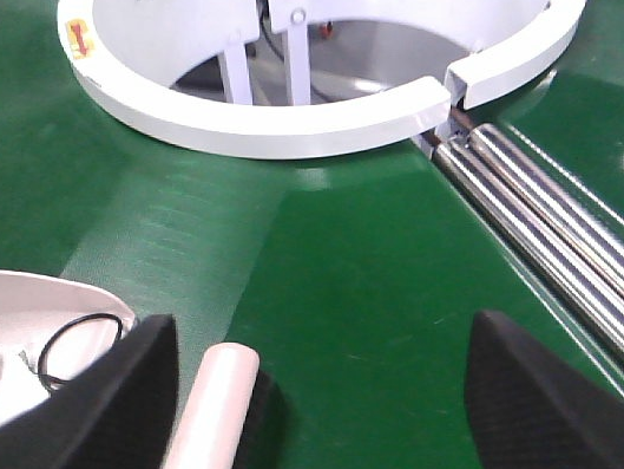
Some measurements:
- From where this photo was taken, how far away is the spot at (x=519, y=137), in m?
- It's about 0.578m away.
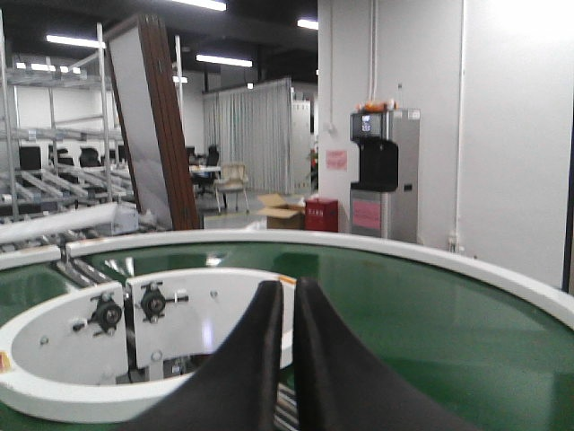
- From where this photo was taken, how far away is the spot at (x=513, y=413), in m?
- It's about 0.632m away.
